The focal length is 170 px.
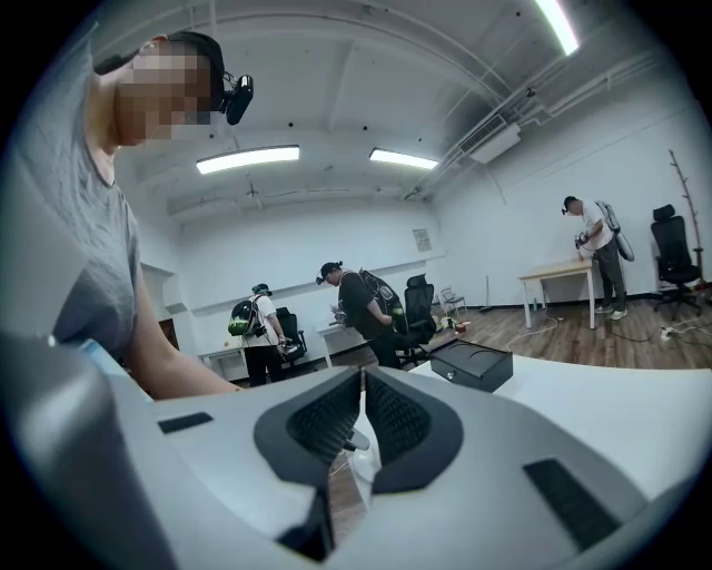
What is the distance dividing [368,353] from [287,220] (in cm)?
273.5

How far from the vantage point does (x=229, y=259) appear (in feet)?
7.85

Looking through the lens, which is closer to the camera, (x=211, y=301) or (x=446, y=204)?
(x=211, y=301)

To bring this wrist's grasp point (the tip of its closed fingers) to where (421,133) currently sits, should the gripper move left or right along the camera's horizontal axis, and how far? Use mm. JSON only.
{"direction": "right", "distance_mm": 991}

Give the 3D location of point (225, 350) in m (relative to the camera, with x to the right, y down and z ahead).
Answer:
(-1.957, 0.977, 1.982)

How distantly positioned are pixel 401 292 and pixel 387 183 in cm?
220.2

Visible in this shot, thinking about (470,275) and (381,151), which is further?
(470,275)

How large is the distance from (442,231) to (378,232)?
171.6 cm

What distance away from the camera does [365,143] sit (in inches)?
84.01

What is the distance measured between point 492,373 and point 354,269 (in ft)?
9.18

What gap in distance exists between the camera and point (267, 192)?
230.4 cm

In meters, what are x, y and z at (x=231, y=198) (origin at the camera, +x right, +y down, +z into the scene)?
(-2.012, -1.335, 2.122)

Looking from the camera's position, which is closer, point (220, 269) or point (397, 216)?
point (220, 269)

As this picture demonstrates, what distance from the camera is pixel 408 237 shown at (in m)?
3.53

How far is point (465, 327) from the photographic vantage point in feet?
8.11

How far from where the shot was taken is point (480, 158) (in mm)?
2079

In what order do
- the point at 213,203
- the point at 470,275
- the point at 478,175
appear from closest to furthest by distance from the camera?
the point at 213,203 → the point at 478,175 → the point at 470,275

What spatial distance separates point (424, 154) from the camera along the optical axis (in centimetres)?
253.8

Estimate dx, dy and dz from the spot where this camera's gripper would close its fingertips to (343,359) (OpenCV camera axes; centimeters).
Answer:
(-27.3, 125.4, 264.3)

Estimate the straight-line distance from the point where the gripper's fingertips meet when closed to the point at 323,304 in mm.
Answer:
2824

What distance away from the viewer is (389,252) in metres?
3.34

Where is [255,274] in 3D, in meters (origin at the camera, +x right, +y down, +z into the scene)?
(-1.714, -0.145, 2.515)

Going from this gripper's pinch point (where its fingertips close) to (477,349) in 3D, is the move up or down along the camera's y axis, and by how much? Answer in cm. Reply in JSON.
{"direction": "down", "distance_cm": 16.1}

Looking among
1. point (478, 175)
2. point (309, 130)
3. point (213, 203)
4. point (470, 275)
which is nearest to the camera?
point (309, 130)

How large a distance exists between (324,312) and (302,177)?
233.3 cm

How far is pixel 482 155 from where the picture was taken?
1990mm

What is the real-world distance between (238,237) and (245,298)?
1.05 metres
